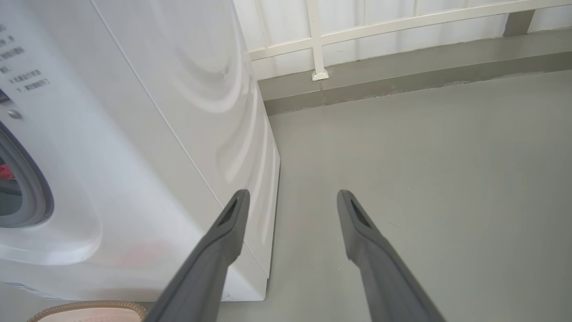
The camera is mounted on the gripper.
In the comparison between the surface at (496,160) and the white railing at (318,43), the closer to the camera is the surface at (496,160).
Seen from the camera, the surface at (254,240) lies at a depth of 40.0 cm.
From the camera's viewpoint, the farther of the surface at (466,185) and the surface at (80,185) is the surface at (466,185).
Measured in 3D, the distance from the white railing at (318,43) to the surface at (466,185) is 70.4 cm.
In this image, the depth of the surface at (493,42) is roughly 89.6 cm.
Measured in 3D, the distance from the surface at (317,294) to the surface at (493,42) is 122.0 cm.
The straight-line distance between the surface at (254,240) and the surface at (80,185) is 27.2 cm.
